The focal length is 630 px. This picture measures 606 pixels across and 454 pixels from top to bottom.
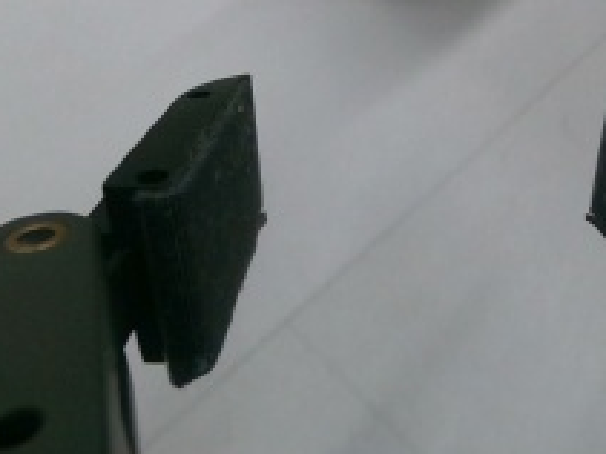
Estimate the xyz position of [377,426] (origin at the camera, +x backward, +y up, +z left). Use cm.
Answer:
(-17.2, -5.4, -2.1)

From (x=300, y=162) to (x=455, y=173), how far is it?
5.4 centimetres

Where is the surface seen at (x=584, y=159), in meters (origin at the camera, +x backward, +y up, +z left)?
(-0.209, 0.024, -0.100)

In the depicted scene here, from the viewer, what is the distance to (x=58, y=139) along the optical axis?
0.235 meters

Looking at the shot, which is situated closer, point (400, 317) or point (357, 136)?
point (400, 317)

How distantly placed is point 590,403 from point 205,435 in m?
0.106

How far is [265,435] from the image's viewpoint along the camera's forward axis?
0.572 feet

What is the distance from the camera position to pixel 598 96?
0.731ft

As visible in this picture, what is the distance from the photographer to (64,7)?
273 millimetres

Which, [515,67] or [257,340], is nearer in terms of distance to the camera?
[257,340]

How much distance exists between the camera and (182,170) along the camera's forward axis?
0.278ft

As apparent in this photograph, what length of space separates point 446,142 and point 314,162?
0.048 metres

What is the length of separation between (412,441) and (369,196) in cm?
8.0

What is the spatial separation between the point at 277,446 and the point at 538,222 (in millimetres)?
106

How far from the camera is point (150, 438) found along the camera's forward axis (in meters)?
0.177

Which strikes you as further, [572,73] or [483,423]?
[572,73]

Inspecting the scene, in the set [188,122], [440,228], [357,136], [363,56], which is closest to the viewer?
[188,122]

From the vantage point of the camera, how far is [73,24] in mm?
267

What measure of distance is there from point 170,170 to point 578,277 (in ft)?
0.481

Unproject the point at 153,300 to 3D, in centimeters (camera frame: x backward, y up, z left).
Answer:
(-8.7, -1.0, 1.9)

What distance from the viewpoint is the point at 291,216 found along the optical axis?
0.209 meters

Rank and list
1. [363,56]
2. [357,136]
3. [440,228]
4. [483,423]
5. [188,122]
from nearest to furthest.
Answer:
[188,122] < [483,423] < [440,228] < [357,136] < [363,56]

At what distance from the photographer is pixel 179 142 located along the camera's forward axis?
92mm
